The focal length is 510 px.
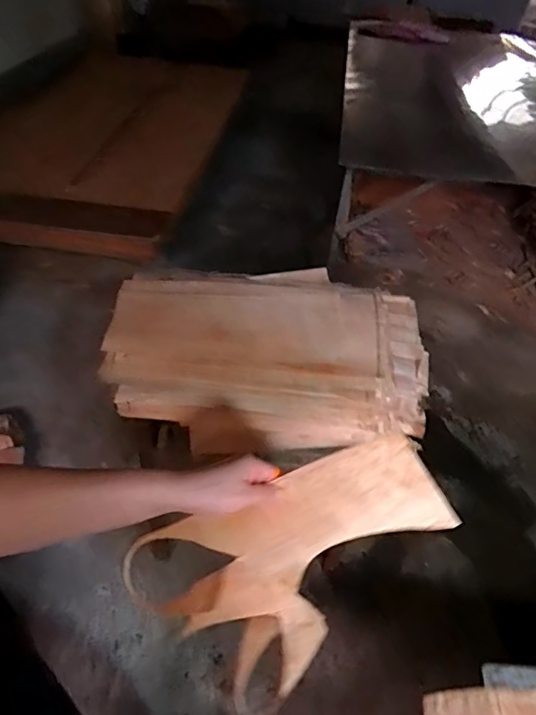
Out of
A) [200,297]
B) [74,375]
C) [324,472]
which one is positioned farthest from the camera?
[74,375]

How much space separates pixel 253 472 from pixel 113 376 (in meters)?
0.579

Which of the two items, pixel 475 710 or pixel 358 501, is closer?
pixel 358 501

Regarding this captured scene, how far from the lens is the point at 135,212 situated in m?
2.563

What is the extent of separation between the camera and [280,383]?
1.024 m

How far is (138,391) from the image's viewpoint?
3.281ft

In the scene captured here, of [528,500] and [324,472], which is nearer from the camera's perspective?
[324,472]

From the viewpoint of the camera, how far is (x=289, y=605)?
622 millimetres

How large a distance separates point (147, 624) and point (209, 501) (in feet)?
3.465

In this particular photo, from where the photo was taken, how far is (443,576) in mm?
1422

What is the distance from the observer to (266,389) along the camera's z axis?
101.9cm

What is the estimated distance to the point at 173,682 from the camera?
1.275 m

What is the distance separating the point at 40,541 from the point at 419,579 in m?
1.257

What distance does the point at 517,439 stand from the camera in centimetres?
246.2

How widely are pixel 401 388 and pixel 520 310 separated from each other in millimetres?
1521

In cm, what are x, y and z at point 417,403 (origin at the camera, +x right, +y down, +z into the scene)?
(31.0, 9.5, 104.8)

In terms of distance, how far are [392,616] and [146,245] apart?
1.953m

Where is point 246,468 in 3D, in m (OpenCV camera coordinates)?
(-0.022, 0.112, 0.513)

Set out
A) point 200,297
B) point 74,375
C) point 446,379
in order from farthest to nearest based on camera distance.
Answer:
point 446,379 > point 74,375 > point 200,297

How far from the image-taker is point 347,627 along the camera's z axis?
139.4 cm

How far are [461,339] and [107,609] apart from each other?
181.4cm

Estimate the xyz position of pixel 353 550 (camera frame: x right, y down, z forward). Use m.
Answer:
(0.263, 0.598, 1.561)

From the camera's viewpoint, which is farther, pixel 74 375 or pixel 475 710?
pixel 74 375
